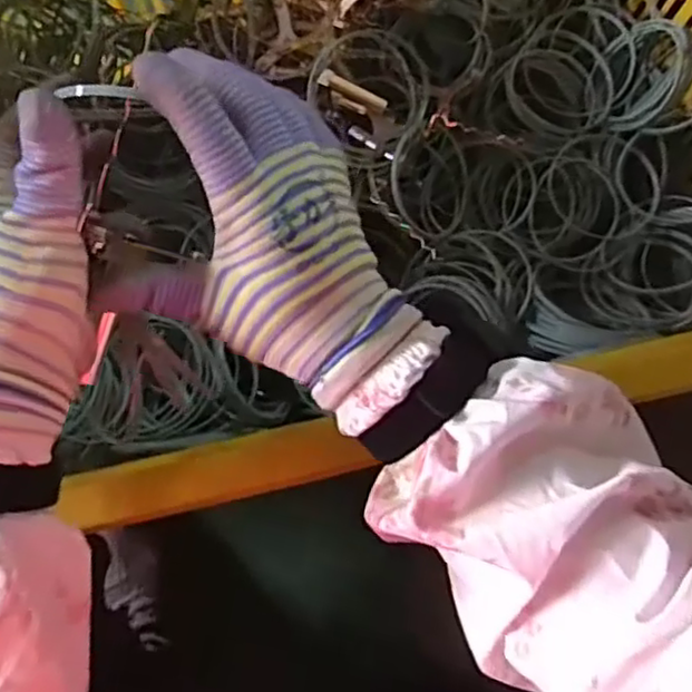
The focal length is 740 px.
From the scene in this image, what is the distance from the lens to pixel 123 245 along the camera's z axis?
382 mm

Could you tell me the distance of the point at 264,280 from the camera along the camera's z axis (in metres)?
0.335

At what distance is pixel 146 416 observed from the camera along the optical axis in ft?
2.193

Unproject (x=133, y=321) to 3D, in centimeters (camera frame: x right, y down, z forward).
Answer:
(-18.9, -2.7, 67.1)

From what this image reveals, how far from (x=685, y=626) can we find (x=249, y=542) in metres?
0.527

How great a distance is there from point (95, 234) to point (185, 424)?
351mm

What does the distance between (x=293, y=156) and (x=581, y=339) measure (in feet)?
1.256

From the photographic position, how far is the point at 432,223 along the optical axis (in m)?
0.729

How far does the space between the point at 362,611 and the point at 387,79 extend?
0.527 metres

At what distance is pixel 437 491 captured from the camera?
0.318 metres

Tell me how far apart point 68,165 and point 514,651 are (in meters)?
0.281

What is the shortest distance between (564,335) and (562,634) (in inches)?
14.53

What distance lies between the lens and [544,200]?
2.288 ft

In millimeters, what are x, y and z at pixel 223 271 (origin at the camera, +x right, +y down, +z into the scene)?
(-56, -37, 343)

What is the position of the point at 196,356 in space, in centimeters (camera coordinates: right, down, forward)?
(-13.2, 0.4, 67.5)

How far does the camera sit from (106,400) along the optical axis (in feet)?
2.181

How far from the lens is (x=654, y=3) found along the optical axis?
71.6 cm

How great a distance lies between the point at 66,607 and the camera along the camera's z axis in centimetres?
35.3
